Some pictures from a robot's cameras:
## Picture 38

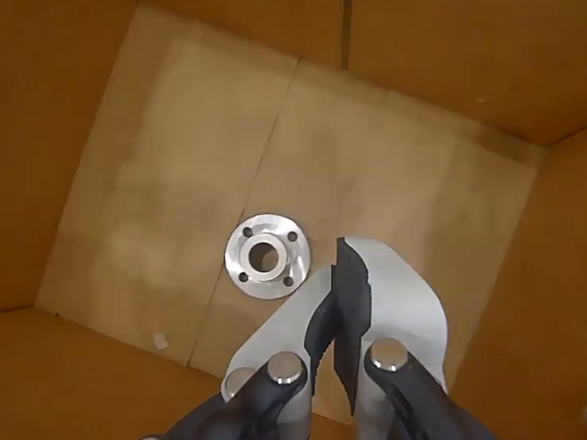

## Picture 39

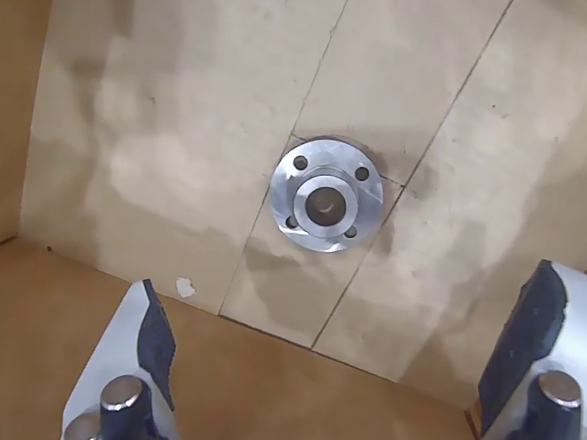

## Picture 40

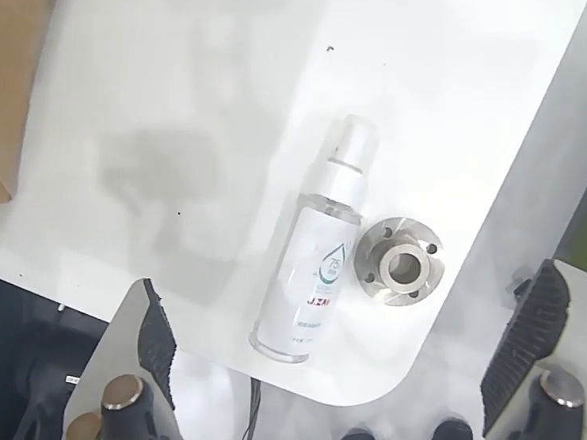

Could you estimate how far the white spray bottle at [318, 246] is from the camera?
212 mm
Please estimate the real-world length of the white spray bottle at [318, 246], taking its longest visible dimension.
156 mm
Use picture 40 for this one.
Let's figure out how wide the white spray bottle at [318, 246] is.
41 mm
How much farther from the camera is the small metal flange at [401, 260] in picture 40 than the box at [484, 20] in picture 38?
77 mm
